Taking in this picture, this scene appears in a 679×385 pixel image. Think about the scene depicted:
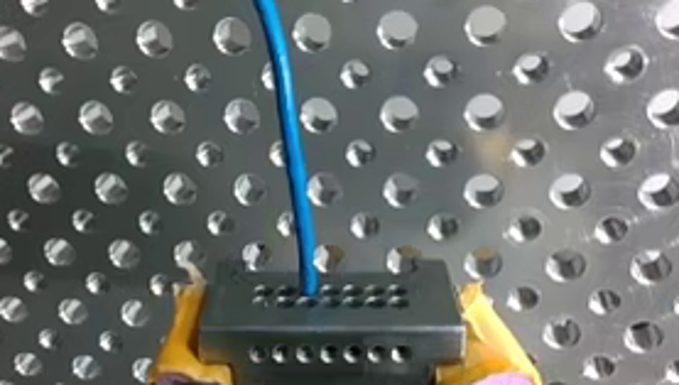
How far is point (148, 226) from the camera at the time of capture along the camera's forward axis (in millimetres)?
206

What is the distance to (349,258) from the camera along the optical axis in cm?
19.8

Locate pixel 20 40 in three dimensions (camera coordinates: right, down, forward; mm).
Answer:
(-82, -39, 190)

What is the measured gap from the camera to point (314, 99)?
0.597ft

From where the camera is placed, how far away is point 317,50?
177 millimetres

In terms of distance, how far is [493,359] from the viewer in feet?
0.376

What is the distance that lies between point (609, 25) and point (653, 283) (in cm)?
6.6

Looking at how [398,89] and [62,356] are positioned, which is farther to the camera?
[62,356]

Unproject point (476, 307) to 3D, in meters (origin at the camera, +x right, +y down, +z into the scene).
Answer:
(0.023, 0.020, 0.126)

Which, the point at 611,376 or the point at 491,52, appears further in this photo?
the point at 611,376

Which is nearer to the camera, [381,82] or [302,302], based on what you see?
[302,302]

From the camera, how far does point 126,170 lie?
0.652 feet

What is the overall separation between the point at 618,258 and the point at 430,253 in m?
0.046

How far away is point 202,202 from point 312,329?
9.7 cm

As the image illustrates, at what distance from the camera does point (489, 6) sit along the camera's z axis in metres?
0.167

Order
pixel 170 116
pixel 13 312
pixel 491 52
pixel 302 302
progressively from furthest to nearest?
1. pixel 13 312
2. pixel 170 116
3. pixel 491 52
4. pixel 302 302

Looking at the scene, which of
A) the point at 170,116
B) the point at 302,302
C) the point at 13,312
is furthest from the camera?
the point at 13,312

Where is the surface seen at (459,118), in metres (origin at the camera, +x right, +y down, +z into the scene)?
(0.029, -0.018, 0.178)

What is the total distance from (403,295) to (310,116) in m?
0.077

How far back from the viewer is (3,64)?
192 mm

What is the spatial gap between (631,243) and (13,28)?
0.164m

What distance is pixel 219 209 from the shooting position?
0.199m
